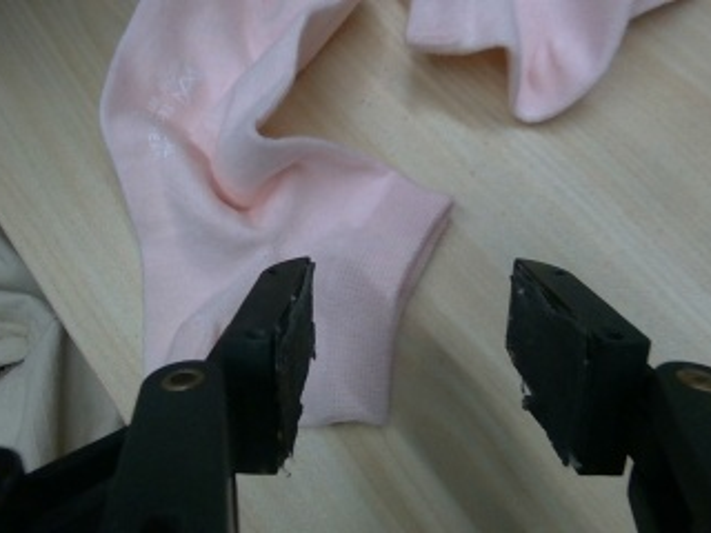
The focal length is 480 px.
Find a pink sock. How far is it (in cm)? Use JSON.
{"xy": [245, 200], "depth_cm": 14.0}
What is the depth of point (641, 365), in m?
0.07
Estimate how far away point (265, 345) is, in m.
0.07
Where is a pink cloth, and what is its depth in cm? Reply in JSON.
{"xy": [558, 36], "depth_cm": 13.8}
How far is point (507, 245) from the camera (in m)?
0.14
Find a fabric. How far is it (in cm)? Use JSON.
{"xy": [3, 389], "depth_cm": 17.8}
